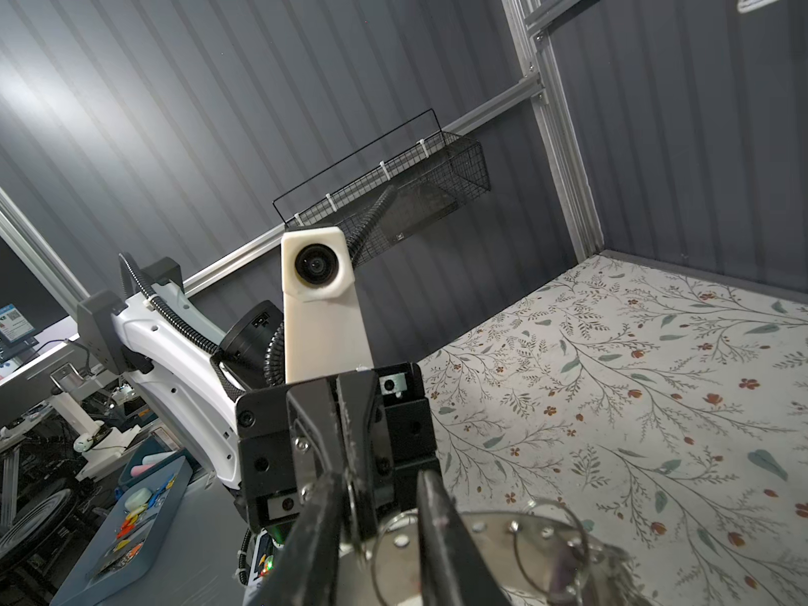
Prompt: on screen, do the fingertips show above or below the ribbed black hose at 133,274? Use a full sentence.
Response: In the picture, the fingertips are below the ribbed black hose at 133,274.

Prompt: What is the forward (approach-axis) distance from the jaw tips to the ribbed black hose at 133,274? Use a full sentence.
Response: The remaining forward travel before the fingers are even with the ribbed black hose at 133,274 is 27.9 cm.

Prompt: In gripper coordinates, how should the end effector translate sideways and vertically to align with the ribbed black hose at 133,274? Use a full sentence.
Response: In the gripper's frame, pointing the fingers straight at the ribbed black hose at 133,274 calls for a shift of 26.3 cm to the left and 5.9 cm down.

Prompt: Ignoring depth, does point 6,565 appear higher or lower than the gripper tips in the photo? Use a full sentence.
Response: In the photo, point 6,565 appears lower than the gripper tips.

